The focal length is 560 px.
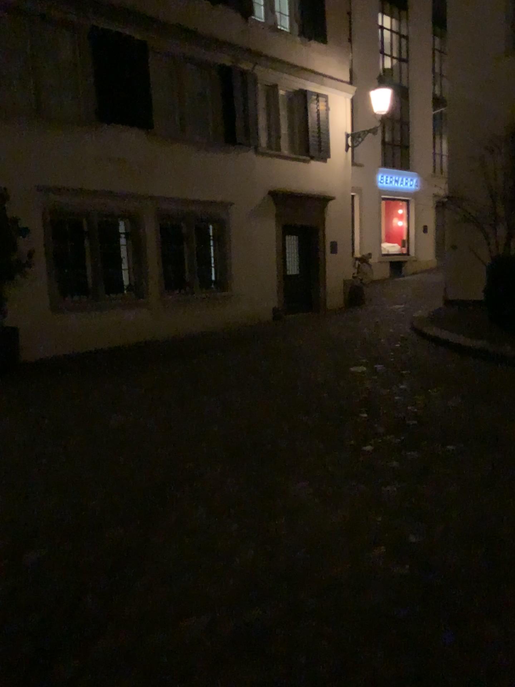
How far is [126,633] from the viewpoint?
2.09 metres

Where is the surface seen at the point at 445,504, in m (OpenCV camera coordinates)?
(0.98, 0.87, 2.91)

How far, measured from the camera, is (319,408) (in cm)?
479

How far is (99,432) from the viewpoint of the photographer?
14.9 feet

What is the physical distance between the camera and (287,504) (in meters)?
3.03

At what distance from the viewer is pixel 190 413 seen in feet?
16.1

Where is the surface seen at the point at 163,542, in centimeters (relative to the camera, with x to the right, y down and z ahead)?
(-45, 100, 273)

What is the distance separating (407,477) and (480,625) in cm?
130

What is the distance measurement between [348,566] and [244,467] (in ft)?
4.18

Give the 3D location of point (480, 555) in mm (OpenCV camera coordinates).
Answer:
(961, 943, 2418)

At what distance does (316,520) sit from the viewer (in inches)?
111

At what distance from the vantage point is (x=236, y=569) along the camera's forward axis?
245cm

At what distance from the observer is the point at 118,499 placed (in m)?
3.24

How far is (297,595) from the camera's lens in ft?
7.31
